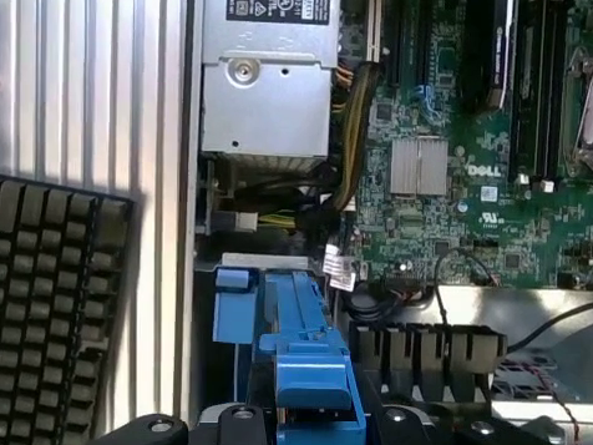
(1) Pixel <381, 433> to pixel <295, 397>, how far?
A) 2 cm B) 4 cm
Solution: A
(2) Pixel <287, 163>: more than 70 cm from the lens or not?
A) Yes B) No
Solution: B
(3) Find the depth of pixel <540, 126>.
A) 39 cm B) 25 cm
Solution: A
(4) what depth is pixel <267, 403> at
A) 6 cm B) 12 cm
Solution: B
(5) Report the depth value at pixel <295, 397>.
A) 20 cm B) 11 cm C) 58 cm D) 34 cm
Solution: B
